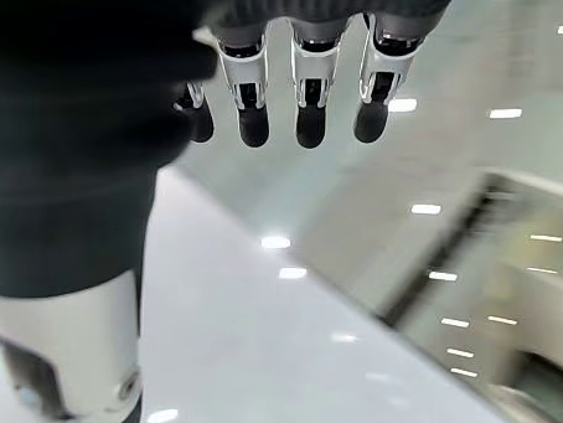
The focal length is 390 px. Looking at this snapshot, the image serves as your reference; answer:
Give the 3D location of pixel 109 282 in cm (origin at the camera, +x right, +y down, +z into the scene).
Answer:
(-3.1, 1.3, 7.0)

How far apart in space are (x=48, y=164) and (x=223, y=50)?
0.103 m

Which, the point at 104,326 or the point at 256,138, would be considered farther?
the point at 256,138

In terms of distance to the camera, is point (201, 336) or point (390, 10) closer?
point (390, 10)

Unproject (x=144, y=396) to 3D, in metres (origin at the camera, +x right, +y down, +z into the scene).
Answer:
(-0.194, 0.262, 0.537)

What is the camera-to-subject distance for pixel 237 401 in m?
0.547

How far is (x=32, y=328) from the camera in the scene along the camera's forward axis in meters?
0.068

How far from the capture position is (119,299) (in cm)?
7.4

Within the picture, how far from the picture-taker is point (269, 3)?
0.082 meters

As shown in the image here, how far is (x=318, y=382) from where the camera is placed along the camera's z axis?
566 mm

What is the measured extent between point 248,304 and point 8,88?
59.8 centimetres

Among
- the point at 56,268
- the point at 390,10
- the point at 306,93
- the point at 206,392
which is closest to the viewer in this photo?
the point at 56,268

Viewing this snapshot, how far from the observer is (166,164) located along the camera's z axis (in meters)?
0.072

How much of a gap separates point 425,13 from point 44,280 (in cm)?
9.6

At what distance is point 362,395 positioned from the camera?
566mm

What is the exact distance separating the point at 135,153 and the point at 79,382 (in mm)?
49

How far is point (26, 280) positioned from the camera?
63 millimetres

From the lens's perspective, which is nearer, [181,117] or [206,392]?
[181,117]

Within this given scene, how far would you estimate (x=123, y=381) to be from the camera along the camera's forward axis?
8.3cm

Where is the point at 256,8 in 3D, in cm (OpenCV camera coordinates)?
(-0.5, -4.1, 8.4)

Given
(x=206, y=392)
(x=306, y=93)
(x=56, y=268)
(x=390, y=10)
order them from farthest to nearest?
(x=206, y=392), (x=306, y=93), (x=390, y=10), (x=56, y=268)

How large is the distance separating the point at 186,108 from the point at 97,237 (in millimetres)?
105
